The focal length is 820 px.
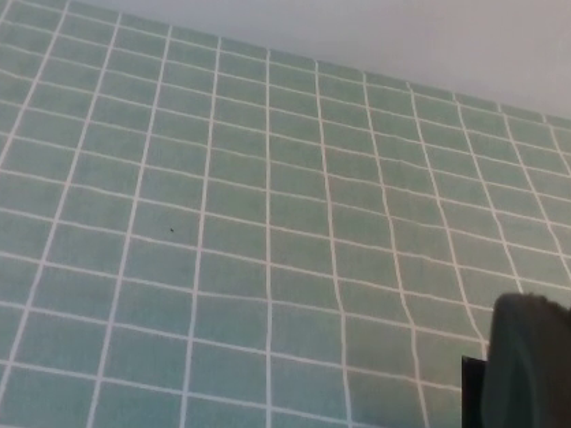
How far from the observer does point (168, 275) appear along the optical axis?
20.41 inches

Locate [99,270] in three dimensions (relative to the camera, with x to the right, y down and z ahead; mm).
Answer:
(-115, 35, 505)

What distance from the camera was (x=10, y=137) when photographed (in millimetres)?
579

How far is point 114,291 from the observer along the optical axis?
49.5 cm

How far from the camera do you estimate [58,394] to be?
0.43 metres

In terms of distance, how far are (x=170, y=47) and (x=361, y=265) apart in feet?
0.96

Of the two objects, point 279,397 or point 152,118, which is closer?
point 279,397

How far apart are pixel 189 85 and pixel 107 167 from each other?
14.3 cm

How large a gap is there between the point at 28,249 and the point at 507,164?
42.2 cm

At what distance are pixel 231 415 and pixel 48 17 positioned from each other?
43.0 centimetres

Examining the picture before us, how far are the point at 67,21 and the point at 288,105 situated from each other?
21.2 cm

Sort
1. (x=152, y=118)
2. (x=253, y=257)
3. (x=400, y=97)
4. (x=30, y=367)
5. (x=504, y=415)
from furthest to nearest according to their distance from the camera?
(x=400, y=97) > (x=152, y=118) > (x=253, y=257) > (x=30, y=367) > (x=504, y=415)

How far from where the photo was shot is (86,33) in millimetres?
716

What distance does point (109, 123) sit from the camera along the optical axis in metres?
0.62

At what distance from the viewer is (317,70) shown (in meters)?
0.77

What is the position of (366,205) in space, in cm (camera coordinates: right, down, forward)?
(6.1, -0.6, 62.8)

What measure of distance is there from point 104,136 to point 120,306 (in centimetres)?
17.0

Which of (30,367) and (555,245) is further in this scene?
(555,245)

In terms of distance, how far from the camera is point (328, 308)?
0.53 meters

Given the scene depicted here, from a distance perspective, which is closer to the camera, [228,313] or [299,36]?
[228,313]

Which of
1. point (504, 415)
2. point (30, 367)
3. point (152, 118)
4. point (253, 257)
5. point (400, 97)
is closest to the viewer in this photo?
point (504, 415)

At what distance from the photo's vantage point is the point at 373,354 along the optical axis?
51.3cm

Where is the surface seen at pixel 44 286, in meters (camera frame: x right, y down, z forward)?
(-0.142, 0.043, 0.485)
